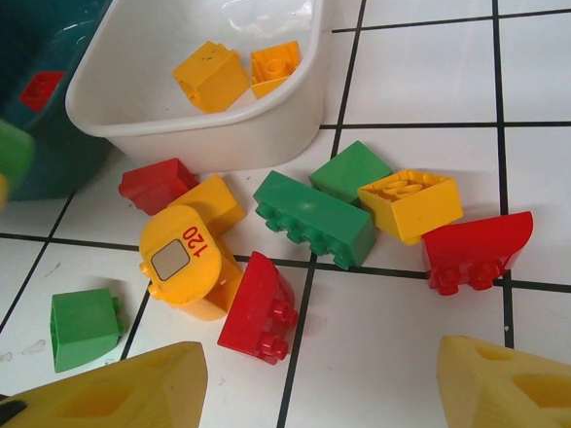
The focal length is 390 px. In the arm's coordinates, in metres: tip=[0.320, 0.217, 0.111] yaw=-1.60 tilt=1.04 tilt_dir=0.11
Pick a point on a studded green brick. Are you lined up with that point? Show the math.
Studded green brick: at (88, 329)
Going straight down, the gripper lands at: (371, 406)
Error right in the picture ≈ -0.145 m
Error up in the picture ≈ 0.040 m
Picture right, in the arm's axes = (cos(yaw), sin(yaw)) = (cos(-1.60), sin(-1.60)) = (-0.029, -1.000)
Picture up, in the arm's axes = (-sin(yaw), cos(yaw)) = (1.000, -0.029)
Move = error right × picture right + error up × picture up = -0.145 × (-0.029, -1.000) + 0.040 × (1.000, -0.029) = (0.044, 0.144) m
New position = tip + move = (0.320, 0.217) + (0.044, 0.144) = (0.364, 0.361) m
Distance to move = √(0.044² + 0.144²) = 0.151 m
Lined up (within 0.02 m)? 0.151 ≥ 0.02, so no
